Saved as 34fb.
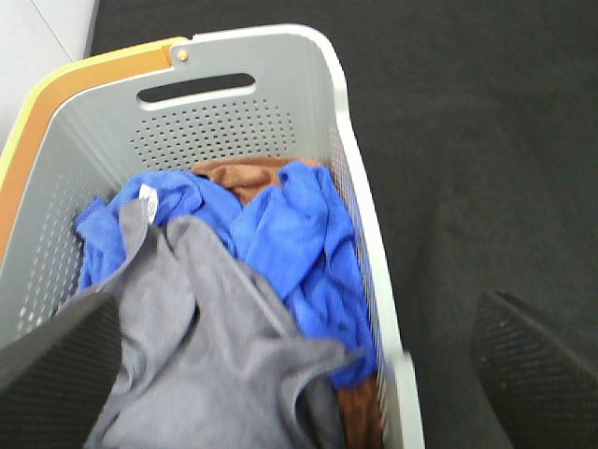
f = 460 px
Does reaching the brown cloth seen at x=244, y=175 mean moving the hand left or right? I'd say left.
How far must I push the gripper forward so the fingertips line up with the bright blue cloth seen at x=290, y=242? About 267 mm along the axis.
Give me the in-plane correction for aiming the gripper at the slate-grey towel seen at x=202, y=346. Translate 69 mm to the left and 154 mm down.
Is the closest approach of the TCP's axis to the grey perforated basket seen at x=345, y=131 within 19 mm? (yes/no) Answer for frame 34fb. No
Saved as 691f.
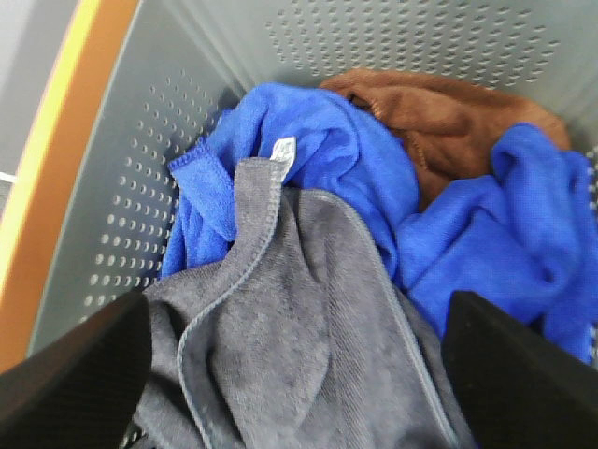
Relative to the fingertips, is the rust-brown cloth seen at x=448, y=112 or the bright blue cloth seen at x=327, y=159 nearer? Nearer: the bright blue cloth
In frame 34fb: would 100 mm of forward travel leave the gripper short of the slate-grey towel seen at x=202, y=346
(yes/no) Yes
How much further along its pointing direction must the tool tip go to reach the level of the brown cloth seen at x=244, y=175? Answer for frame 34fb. Around 382 mm forward.
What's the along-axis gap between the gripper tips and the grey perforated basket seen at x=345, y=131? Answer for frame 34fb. 267 mm from the fingertips.
